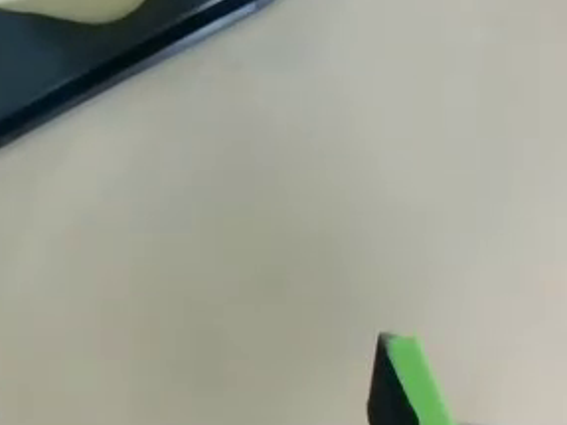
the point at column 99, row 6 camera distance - 28.7 cm.
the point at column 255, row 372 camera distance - 38.1 cm.
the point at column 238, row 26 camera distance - 35.5 cm.
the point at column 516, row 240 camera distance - 37.7 cm.
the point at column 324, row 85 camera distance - 36.1 cm.
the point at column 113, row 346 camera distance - 37.6 cm.
